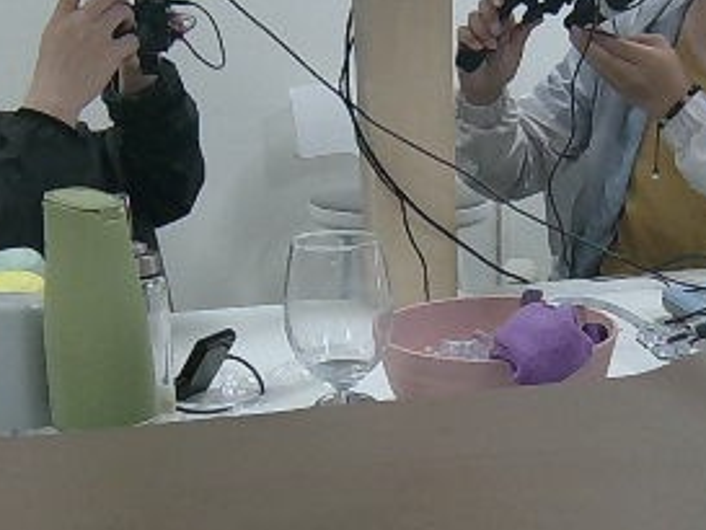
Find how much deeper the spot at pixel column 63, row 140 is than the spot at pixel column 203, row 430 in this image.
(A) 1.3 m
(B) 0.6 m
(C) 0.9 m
(B) 0.6 m
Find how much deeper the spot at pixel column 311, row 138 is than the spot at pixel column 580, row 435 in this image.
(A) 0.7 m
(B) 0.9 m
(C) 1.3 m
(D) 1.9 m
(D) 1.9 m
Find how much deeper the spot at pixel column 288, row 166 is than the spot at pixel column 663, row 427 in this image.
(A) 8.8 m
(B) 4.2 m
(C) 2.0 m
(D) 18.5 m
(C) 2.0 m
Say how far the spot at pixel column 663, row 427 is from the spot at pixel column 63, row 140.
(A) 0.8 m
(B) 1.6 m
(A) 0.8 m
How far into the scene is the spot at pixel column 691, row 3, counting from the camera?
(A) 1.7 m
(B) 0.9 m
(A) 1.7 m
